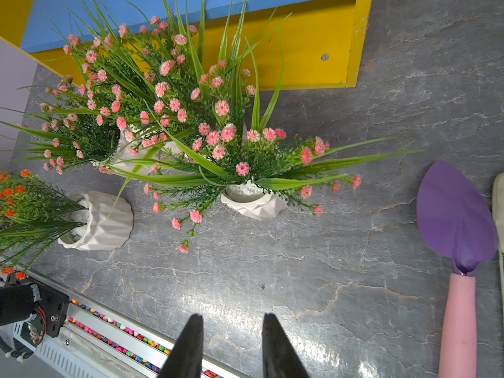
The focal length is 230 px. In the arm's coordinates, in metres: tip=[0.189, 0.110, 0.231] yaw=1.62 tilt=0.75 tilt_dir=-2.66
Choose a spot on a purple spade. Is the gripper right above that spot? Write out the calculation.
Purple spade: pixel (454, 217)
Spot straight below the gripper: (294, 275)
Error right in the picture ≈ 0.158 m
Error up in the picture ≈ 0.059 m
Picture right, in the arm's axes = (cos(yaw), sin(yaw)) = (cos(1.62), sin(1.62)) = (-0.049, 0.999)
Picture up, in the arm's axes = (-sin(yaw), cos(yaw)) = (-0.999, -0.049)
Move = error right × picture right + error up × picture up = 0.158 × (-0.049, 0.999) + 0.059 × (-0.999, -0.049) = (-0.067, 0.155) m
Target = tip + move = (0.189, 0.110) + (-0.067, 0.155) = (0.122, 0.265) m
Distance to move = √((-0.067)² + 0.155²) = 0.169 m
Lined up (within 0.02 m)? 0.169 ≥ 0.02, so no
